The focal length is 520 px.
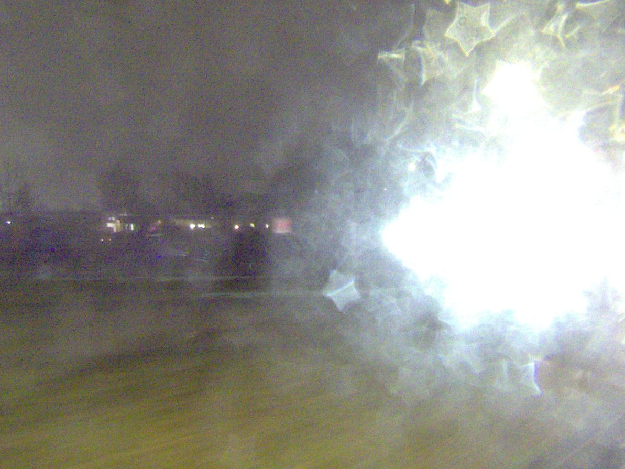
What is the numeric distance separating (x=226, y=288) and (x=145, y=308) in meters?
3.61

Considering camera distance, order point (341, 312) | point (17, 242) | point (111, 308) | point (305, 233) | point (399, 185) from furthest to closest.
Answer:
point (399, 185) > point (305, 233) > point (17, 242) > point (341, 312) > point (111, 308)

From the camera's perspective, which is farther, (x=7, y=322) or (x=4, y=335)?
(x=7, y=322)

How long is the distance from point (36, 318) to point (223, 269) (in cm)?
844

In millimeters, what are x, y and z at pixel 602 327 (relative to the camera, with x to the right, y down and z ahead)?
(4574, 1420, 8489)

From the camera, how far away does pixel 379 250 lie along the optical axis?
79.9ft

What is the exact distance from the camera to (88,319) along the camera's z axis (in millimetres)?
7627

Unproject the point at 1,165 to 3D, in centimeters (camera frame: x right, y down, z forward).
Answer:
(-4058, -863, 6569)

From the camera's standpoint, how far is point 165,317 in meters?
8.08

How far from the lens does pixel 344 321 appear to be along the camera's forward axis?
8.39 m

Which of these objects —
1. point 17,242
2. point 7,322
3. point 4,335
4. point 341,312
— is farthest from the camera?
point 17,242

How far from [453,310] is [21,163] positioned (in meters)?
71.1

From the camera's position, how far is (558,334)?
783 centimetres

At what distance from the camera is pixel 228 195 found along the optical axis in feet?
257

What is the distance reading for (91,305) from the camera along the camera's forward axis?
29.4ft

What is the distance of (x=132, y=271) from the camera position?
49.9 feet

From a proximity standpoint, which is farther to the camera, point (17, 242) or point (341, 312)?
point (17, 242)

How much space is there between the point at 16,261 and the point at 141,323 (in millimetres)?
9681

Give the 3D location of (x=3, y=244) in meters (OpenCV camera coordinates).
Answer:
(-9.19, 0.29, 14.97)

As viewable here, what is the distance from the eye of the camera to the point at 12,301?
883 cm

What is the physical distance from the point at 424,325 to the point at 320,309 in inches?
77.9

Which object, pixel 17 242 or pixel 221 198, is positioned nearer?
pixel 17 242

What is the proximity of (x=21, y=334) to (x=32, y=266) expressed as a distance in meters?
9.60
